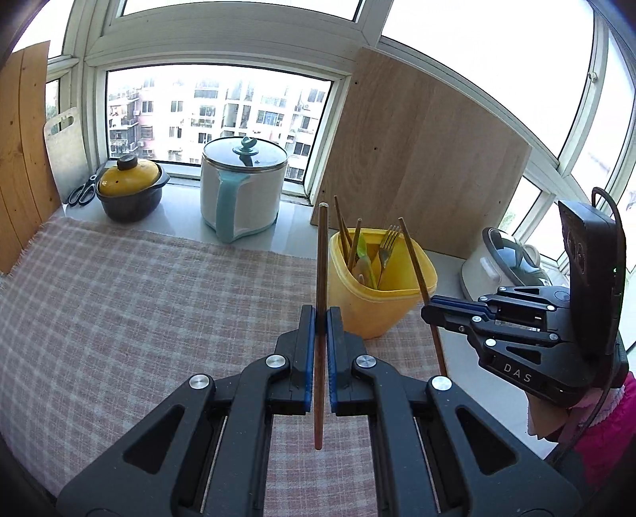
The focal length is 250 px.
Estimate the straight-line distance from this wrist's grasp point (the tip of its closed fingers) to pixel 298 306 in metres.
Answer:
0.265

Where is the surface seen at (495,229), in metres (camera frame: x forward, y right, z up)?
(0.518, 0.461, 0.057)

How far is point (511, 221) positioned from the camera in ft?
2.571

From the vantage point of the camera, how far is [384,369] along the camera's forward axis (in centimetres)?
7.4

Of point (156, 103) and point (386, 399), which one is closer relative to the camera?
point (386, 399)

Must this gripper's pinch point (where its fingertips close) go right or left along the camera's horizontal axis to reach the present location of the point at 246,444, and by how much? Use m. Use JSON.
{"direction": "left", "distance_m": 0.017}

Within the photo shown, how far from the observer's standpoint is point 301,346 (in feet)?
0.283

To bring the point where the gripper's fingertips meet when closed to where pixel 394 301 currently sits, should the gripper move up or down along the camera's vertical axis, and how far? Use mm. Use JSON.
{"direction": "down", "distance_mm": 24}

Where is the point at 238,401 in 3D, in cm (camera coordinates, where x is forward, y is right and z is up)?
(5.9, -2.3, -4.3)

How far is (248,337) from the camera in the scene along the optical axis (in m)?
0.322

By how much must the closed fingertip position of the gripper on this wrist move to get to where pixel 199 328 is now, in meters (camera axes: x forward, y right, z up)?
(0.178, -0.170, -0.075)

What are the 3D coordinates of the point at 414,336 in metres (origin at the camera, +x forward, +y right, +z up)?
(0.397, 0.172, -0.153)

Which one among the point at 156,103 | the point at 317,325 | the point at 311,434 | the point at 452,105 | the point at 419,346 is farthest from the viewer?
the point at 156,103

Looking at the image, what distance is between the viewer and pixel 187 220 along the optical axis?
1.513 ft

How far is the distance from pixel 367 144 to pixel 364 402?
1.614ft

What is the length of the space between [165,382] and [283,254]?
1.008 feet

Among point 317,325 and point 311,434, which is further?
point 311,434

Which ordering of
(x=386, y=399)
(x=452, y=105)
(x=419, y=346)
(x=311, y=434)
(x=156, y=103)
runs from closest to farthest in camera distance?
(x=386, y=399) → (x=311, y=434) → (x=419, y=346) → (x=452, y=105) → (x=156, y=103)

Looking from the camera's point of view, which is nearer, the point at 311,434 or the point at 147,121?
the point at 311,434

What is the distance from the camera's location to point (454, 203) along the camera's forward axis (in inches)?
21.74

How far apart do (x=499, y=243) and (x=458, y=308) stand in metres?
0.502

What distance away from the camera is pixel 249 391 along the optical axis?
0.063 m

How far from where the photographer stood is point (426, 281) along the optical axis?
0.317 m

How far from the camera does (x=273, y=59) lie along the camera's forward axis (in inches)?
15.29

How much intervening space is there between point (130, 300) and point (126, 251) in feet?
0.372

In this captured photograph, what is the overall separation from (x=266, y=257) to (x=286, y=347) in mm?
368

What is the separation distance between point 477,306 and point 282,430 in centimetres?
25.6
